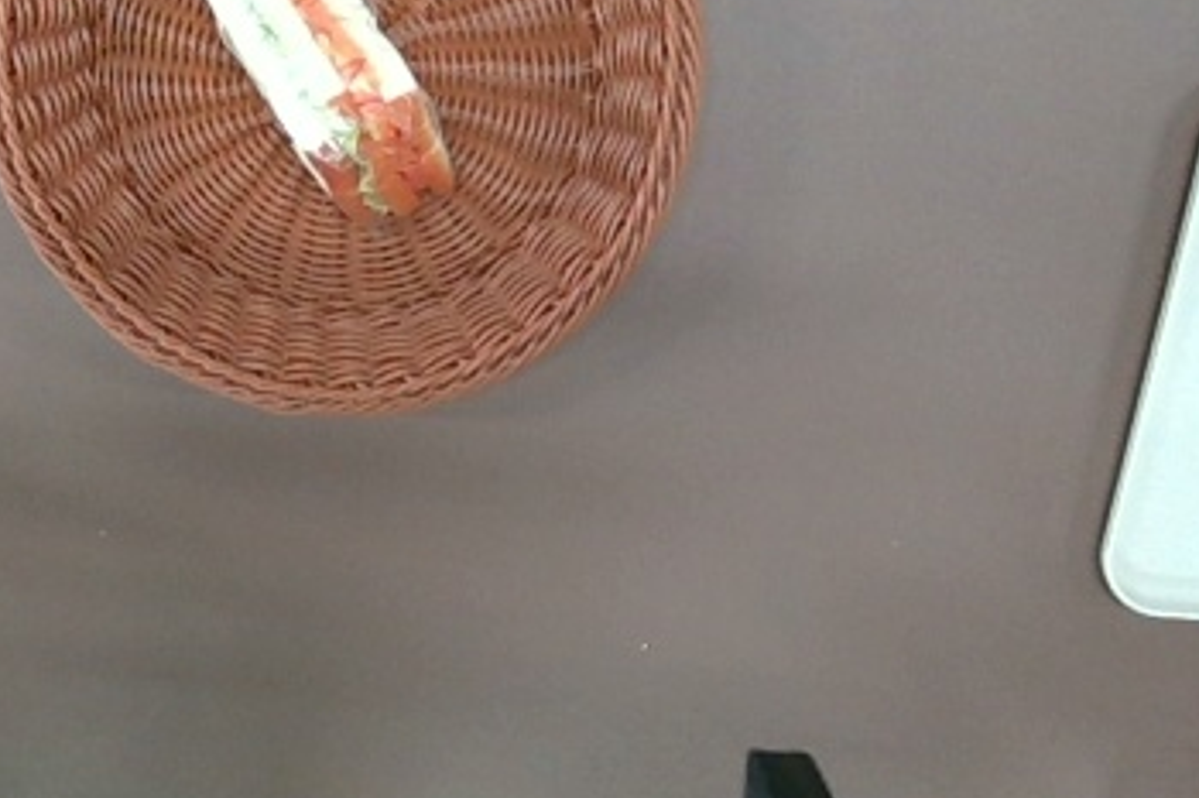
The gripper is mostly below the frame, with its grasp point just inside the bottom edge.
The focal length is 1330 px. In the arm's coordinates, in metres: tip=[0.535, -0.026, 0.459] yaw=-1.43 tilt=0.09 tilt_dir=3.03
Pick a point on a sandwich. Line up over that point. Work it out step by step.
Sandwich: at (316, 56)
Where the gripper would land: (450, 214)
Offset right in the picture ≈ -0.045 m
Offset up in the picture ≈ 0.073 m
Picture right, in the arm's axes = (cos(yaw), sin(yaw)) = (cos(-1.43), sin(-1.43)) = (0.140, -0.990)
Picture up, in the arm's axes = (-sin(yaw), cos(yaw)) = (0.990, 0.140)
Move = offset right × picture right + offset up × picture up = -0.045 × (0.140, -0.990) + 0.073 × (0.990, 0.140) = (0.066, 0.055) m
Target = tip + move = (0.535, -0.026) + (0.066, 0.055) = (0.601, 0.029) m
Length of the move = √(0.066² + 0.055²) = 0.086 m
Lined up to begin with (within 0.02 m)? 0.086 ≥ 0.02, so no
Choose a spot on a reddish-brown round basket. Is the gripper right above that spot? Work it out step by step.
Reddish-brown round basket: at (522, 227)
Where the gripper would land: (450, 214)
Offset right in the picture ≈ 0.033 m
Offset up in the picture ≈ -0.006 m
Picture right, in the arm's axes = (cos(yaw), sin(yaw)) = (cos(-1.43), sin(-1.43)) = (0.140, -0.990)
Picture up, in the arm's axes = (-sin(yaw), cos(yaw)) = (0.990, 0.140)
Move = offset right × picture right + offset up × picture up = 0.033 × (0.140, -0.990) + (-0.006) × (0.990, 0.140) = (-0.001, -0.034) m
Target = tip + move = (0.535, -0.026) + (-0.001, -0.034) = (0.534, -0.060) m
Length of the move = √((-0.001)² + (-0.034)²) = 0.034 m
Lined up (within 0.02 m)? 0.034 ≥ 0.02, so no
